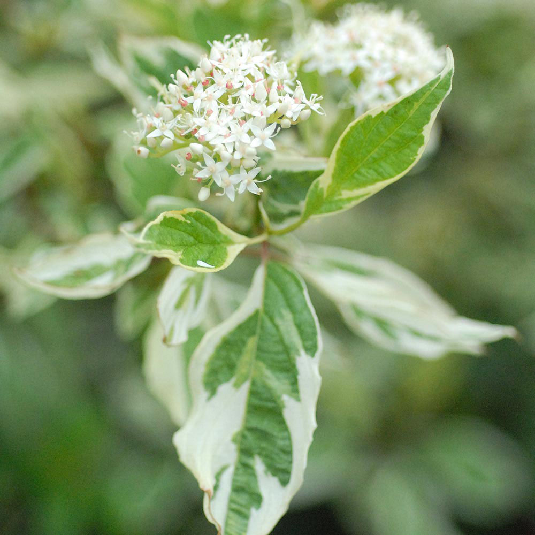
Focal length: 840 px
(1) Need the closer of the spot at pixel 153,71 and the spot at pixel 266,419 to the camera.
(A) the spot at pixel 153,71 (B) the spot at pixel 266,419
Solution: (B) the spot at pixel 266,419
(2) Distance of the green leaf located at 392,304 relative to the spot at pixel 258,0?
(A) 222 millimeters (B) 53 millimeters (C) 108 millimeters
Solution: (C) 108 millimeters
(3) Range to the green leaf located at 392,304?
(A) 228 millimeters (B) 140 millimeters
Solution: (A) 228 millimeters
